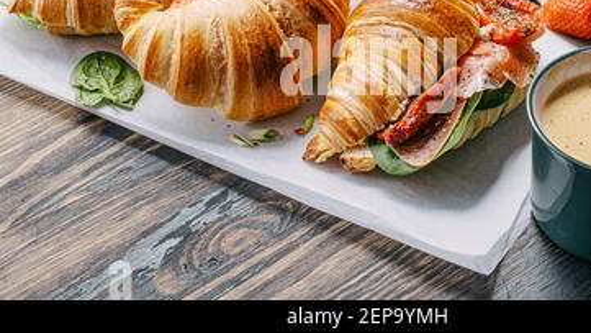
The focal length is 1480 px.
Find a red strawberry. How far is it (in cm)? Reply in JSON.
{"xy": [588, 9], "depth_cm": 78.6}
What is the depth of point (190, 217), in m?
0.729
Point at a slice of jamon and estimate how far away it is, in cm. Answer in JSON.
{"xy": [464, 86], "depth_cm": 74.0}
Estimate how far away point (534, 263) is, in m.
0.699
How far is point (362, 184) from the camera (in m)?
0.734
